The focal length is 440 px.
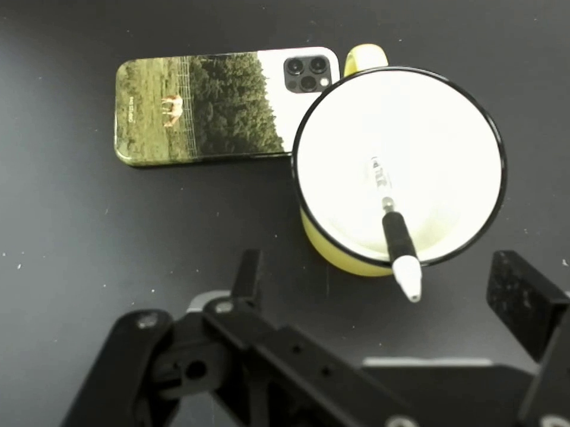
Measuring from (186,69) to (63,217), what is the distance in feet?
0.408

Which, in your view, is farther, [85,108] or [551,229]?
[85,108]

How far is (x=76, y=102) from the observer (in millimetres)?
298

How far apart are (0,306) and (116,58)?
0.580 ft

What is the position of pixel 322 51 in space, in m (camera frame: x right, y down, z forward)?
(0.025, -0.110, 0.295)

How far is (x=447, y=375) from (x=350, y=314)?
170 mm

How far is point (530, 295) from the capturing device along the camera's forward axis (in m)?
0.133

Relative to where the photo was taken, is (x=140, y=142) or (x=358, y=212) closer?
(x=358, y=212)

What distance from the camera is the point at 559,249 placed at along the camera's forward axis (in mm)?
266

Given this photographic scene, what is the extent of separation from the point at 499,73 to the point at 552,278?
0.142 m

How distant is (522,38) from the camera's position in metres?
0.304

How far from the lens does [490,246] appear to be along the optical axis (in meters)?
0.267

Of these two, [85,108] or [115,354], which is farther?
[85,108]

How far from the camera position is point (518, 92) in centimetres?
29.3

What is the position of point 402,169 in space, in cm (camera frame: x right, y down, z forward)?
(5.3, -2.0, 19.4)

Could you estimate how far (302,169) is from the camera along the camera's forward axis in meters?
0.192

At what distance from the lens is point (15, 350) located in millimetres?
260

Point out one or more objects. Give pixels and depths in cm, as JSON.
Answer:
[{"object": "pen", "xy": [398, 234], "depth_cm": 18.0}, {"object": "cup", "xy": [443, 148], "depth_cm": 19.5}, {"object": "phone", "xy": [225, 107], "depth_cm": 28.6}]
